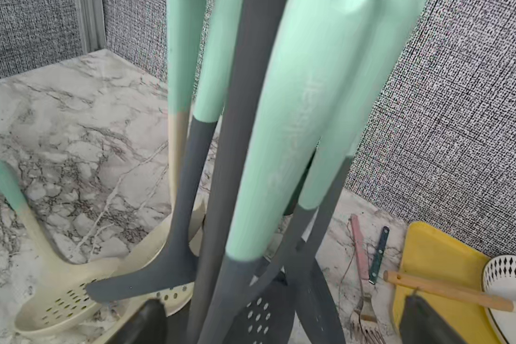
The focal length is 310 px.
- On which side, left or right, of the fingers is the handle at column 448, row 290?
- Right, no doubt.
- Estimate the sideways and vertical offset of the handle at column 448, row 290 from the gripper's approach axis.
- Shift 0.225 meters to the right and 0.284 meters down.
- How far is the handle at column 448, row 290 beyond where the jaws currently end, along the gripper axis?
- It's 0.243 meters.
